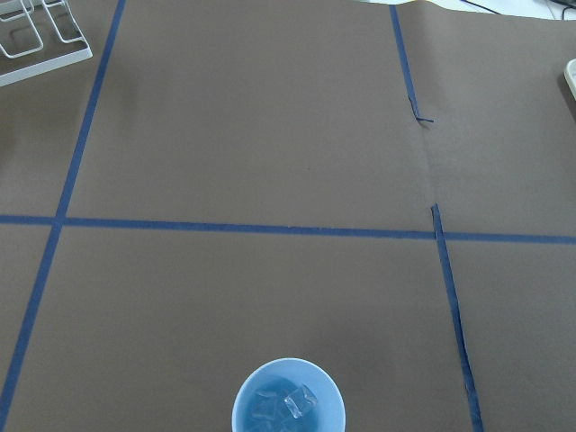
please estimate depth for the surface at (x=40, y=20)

It's roughly 0.546 metres from the lens.

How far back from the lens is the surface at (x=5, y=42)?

The depth is 0.523 metres.

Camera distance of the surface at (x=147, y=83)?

About 0.522 metres.

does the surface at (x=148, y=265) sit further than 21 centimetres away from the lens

Yes

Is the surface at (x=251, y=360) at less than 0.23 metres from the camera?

No

